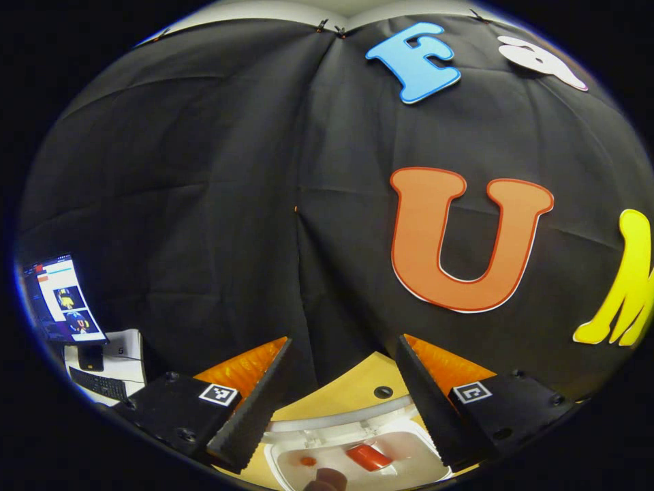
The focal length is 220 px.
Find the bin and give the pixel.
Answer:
(419, 470)

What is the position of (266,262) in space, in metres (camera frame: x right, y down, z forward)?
(-0.170, 0.052, 0.594)

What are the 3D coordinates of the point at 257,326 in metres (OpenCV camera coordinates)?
(-0.221, 0.279, 0.609)

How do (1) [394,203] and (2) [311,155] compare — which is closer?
(1) [394,203]

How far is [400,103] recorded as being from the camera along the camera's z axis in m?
0.35

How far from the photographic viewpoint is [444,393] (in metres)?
0.06

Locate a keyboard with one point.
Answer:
(96, 385)

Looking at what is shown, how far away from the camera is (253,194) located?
54.1 cm

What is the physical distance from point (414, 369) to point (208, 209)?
1.850 feet

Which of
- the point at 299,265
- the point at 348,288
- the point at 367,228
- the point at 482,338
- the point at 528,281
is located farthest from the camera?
the point at 299,265

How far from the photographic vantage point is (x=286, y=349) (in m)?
0.12

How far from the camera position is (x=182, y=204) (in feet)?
1.52

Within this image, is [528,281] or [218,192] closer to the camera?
[528,281]

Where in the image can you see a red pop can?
(368, 455)

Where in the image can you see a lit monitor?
(58,300)

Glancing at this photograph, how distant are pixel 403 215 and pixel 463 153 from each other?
0.17 m

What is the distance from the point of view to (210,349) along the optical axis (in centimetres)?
54.9

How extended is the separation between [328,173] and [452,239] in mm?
329

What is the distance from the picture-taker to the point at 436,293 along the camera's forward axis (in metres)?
0.35

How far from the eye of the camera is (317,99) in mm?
504

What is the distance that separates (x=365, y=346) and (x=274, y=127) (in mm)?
732
